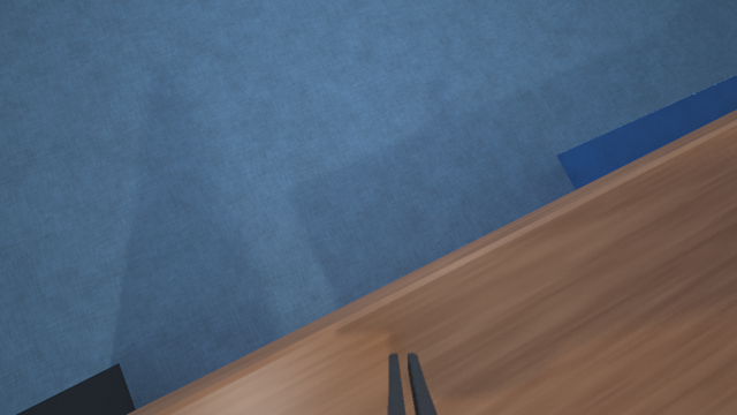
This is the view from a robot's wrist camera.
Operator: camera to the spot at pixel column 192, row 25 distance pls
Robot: 813 mm.
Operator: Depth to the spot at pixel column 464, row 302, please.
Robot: 118 mm.
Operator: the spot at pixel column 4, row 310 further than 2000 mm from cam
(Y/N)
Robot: N.
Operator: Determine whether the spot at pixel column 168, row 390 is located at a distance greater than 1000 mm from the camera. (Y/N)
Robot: N.
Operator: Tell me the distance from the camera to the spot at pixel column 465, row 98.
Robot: 852 mm.
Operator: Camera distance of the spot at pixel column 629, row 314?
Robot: 123 mm.
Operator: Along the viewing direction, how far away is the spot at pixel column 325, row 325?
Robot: 118 mm.
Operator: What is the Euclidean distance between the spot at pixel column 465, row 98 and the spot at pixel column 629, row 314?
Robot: 832 mm.
